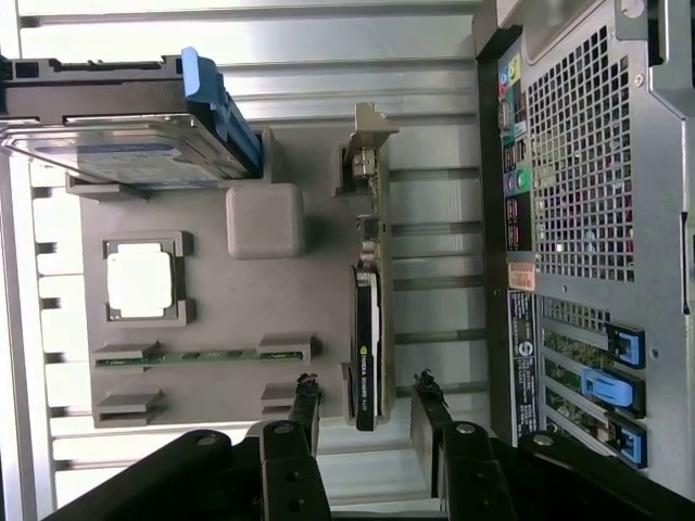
Along the camera's viewing axis, the gpu at pixel 368,315 is 231 millimetres out.
Measured from the camera, the closer of the point at 283,66 and the point at 678,286 is the point at 678,286.
In the real scene, the point at 522,430 and the gpu at pixel 368,315 are separated by 162 millimetres, point to point.
